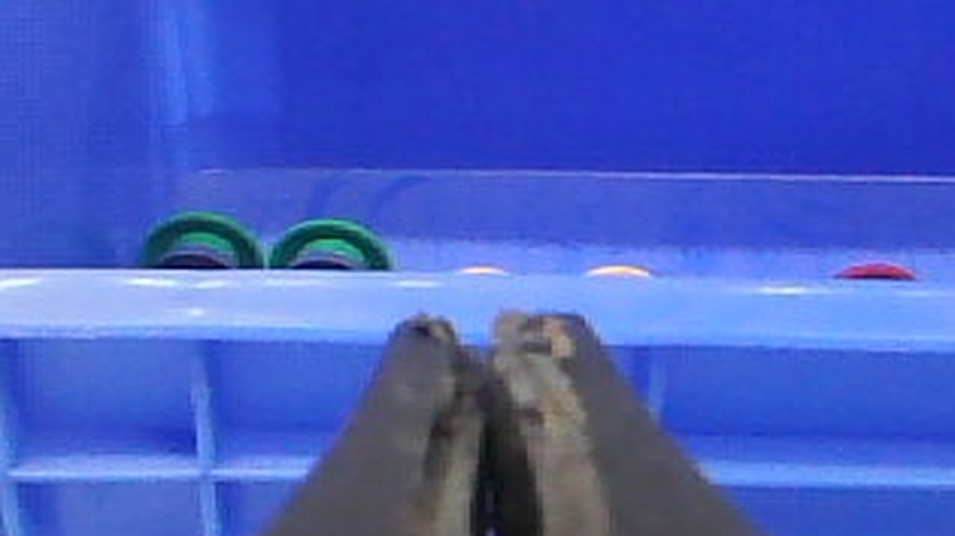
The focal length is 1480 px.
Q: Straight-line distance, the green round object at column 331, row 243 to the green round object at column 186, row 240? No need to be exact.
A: Straight line: 44mm.
